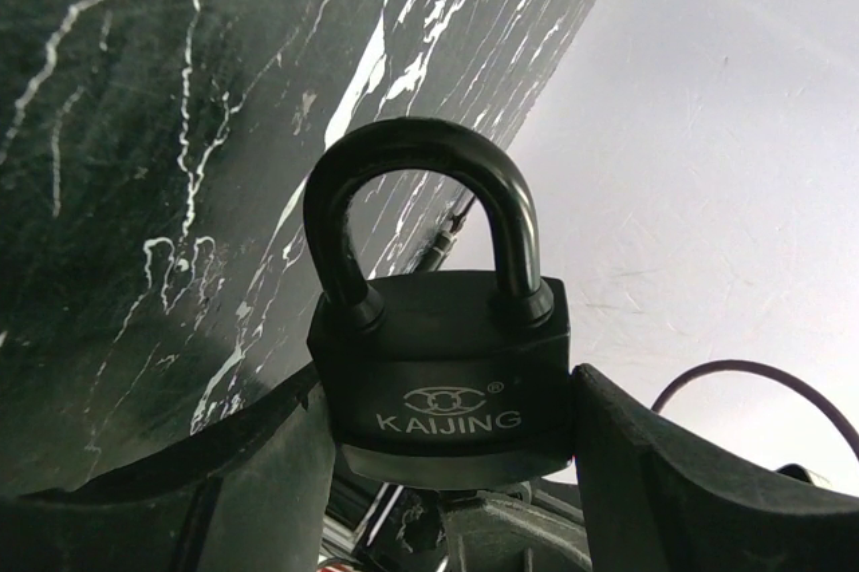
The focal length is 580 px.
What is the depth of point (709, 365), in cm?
66.6
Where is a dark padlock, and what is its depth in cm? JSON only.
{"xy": [438, 343], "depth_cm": 11.3}
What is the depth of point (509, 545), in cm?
17.5
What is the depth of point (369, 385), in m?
0.118
